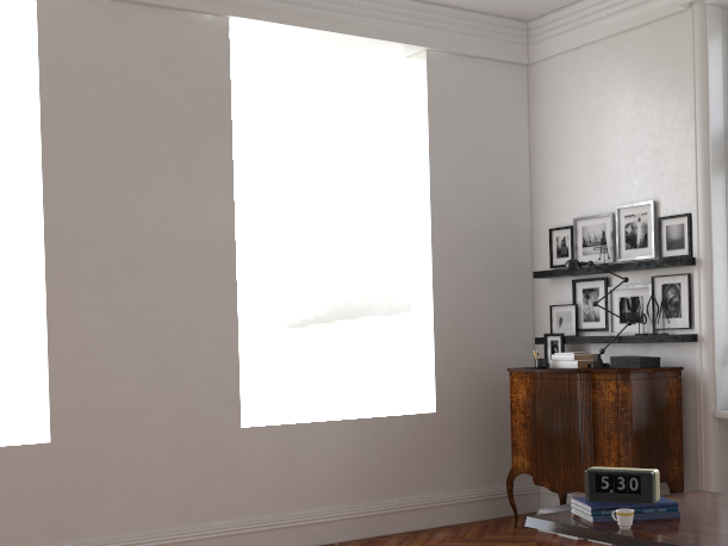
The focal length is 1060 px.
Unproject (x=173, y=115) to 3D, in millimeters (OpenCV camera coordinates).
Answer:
(-1244, -1027, 7068)

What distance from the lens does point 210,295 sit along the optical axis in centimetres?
711

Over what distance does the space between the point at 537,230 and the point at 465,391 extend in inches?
57.8

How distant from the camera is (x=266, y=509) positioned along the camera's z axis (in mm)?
7218

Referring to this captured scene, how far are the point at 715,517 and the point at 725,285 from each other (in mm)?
3542

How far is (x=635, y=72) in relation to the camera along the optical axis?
7714 millimetres

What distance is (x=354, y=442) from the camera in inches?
300

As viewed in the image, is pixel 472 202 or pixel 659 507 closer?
pixel 659 507

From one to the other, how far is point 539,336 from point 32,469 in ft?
13.5

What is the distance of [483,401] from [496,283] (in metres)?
0.95

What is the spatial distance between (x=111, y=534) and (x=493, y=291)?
351cm

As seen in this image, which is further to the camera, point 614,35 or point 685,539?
point 614,35

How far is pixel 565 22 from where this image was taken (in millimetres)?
8313

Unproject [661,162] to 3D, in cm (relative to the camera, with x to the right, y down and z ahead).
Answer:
(211, -78, 748)

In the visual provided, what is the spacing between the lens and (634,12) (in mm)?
7681

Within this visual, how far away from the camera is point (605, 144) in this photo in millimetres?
7958

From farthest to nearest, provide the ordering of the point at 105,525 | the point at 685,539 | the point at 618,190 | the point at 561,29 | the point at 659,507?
the point at 561,29
the point at 618,190
the point at 105,525
the point at 659,507
the point at 685,539

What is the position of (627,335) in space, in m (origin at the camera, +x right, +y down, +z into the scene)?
(1.89, 0.45, 7.50)

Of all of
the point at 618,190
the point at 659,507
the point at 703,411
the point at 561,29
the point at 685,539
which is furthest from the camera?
the point at 561,29

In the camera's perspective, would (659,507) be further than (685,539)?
Yes

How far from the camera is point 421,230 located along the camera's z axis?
27.0 ft

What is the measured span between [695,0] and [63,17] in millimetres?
4135

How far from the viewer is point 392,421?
7.81 m
